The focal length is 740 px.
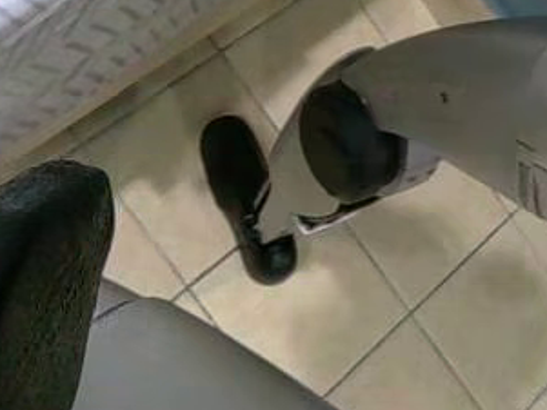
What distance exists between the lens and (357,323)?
0.82m

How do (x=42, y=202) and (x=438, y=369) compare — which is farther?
(x=438, y=369)

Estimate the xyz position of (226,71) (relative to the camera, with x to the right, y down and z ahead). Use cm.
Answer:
(-5.0, -14.3, 78.0)

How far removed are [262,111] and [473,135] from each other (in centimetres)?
46.3

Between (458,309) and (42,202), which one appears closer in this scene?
(42,202)

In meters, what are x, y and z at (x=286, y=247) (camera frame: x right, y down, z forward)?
(0.014, 0.044, 0.780)

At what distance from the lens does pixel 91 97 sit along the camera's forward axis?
512 millimetres

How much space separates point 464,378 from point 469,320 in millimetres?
65

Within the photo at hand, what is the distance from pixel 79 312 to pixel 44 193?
17mm

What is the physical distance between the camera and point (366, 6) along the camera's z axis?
2.749ft

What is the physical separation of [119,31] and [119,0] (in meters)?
0.03

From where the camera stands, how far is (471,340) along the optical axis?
857 mm

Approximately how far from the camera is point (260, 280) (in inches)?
30.92

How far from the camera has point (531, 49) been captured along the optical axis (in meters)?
0.31

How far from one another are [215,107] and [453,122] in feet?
1.47

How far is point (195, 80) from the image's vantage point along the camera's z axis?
0.77m

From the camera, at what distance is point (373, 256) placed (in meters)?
0.83

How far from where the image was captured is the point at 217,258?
2.546 ft

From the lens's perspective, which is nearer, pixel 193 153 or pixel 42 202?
pixel 42 202

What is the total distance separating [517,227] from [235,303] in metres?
0.35

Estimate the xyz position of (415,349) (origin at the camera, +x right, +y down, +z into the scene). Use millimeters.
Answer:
(159, 160, 835)
